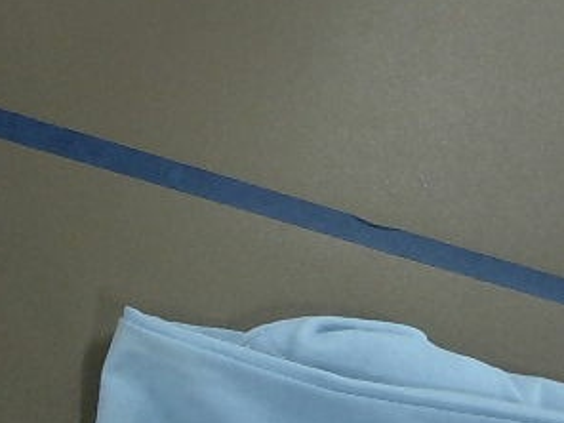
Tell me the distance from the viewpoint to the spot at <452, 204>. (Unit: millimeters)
about 319 mm
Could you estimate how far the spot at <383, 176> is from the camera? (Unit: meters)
about 0.314 m
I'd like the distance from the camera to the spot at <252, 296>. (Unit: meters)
about 0.282 m
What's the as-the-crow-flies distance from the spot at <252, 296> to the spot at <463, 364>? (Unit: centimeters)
about 7.2 cm
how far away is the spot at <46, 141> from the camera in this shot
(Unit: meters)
about 0.278 m
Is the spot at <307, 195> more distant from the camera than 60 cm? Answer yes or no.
no
